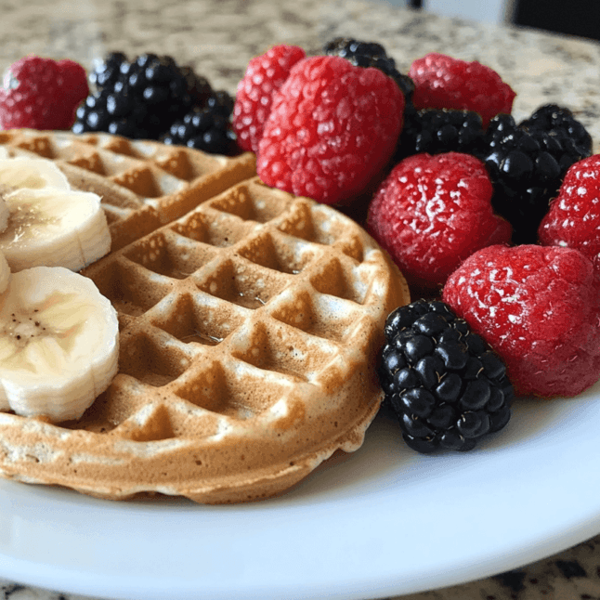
How much distance separates the camera from the golden brown waffle located at x=189, y=335? (Unit: centimeters) A rough figure will do. Leave out the unit.

27

Depth reading at pixel x=357, y=137? (Unit: centimeters) A rough figure will do. Leave out the unit.

29

Find the distance between pixel x=170, y=120 and the camera. (Unit: centimeters) A rough figure will do. Leave out the unit.

35

Please determine how far apart the banana slice located at x=38, y=347 and the black blackberry located at x=441, y=379 are. (Unit: centimeters) A rough figure will do. Leave out the unit.

7

Could you tell me how far apart the red raspberry located at x=537, y=315 and the golden brown waffle located at x=189, y=335 really are? (Unit: centimeters) A rough figure will do. Leave out the unit.

7

How far off is the black blackberry located at x=441, y=379 from whoever took this picture? (Unit: centimeters) A rough figure will do. Leave out the unit.

24

Quick one: depth of the banana slice located at x=38, y=347? (Unit: centimeters) A rough figure will do. Leave out the unit.

24

Does the gap between the lens and the red raspberry located at x=537, y=315 exceed 17 cm? Return a boolean.

true

